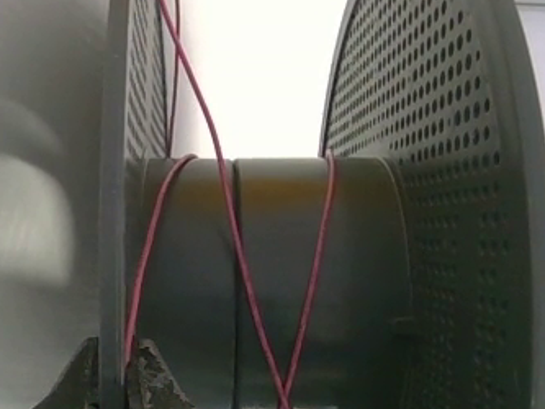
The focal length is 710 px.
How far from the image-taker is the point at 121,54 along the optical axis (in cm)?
12.1

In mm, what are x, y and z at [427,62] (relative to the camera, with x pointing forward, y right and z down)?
(163, 32, -29)

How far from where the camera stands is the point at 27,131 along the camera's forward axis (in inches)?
7.68

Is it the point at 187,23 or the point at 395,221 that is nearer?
the point at 395,221

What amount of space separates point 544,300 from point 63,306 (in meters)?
0.155

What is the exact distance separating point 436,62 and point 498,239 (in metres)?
0.047

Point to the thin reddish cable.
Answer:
(254, 310)

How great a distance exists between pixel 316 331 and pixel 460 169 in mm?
47

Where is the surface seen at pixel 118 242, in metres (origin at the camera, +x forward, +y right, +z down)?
(0.111, -0.025, 0.006)

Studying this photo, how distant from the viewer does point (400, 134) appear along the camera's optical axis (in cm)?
17.6

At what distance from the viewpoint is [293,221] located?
0.563 feet

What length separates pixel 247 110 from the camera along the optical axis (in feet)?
1.175

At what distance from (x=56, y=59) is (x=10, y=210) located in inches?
1.84

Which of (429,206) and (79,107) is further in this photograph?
(79,107)

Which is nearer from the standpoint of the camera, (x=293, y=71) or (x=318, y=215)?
(x=318, y=215)

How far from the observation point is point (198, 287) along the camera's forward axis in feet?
0.535

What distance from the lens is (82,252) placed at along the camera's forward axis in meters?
0.232

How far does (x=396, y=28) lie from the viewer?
18.2 centimetres
